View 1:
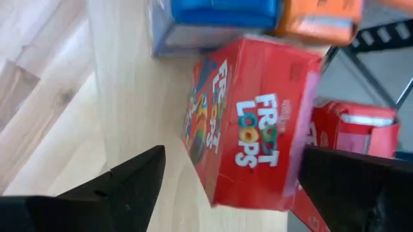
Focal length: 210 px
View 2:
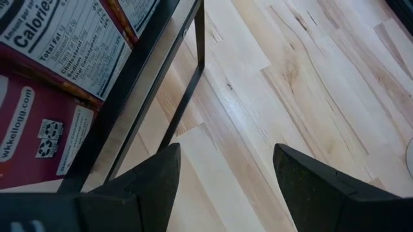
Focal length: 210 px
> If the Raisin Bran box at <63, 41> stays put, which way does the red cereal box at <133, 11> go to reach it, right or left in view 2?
left
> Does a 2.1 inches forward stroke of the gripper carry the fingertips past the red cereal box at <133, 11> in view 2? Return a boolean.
True
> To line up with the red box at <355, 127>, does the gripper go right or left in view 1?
right
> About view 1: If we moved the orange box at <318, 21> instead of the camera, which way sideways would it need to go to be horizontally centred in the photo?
left
